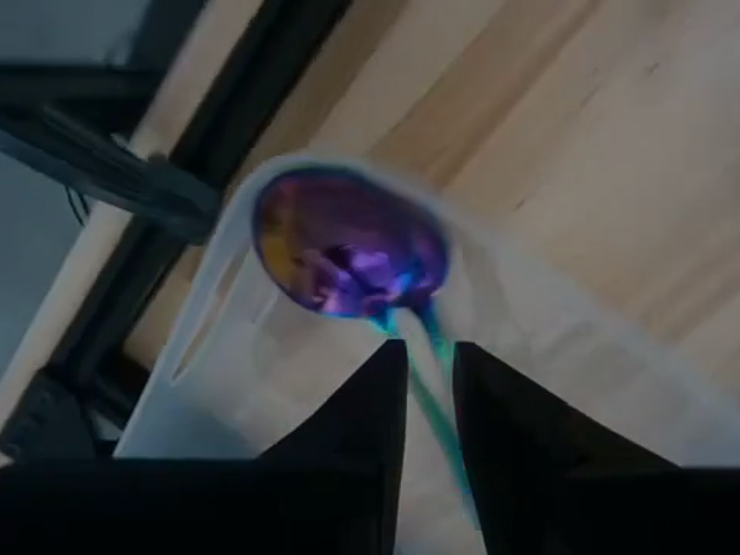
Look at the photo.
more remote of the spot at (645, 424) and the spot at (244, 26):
spot at (645, 424)
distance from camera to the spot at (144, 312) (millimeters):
224
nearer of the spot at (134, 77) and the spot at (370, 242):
spot at (370, 242)
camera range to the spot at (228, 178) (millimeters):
193
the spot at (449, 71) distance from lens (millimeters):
169
